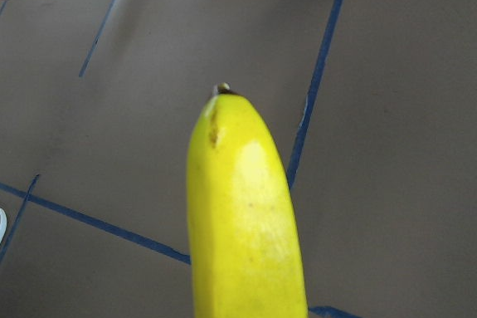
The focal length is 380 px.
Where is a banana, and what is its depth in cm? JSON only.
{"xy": [249, 291], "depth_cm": 10.4}
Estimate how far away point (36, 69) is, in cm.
70.7
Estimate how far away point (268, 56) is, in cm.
44.7
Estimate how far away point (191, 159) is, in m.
0.119
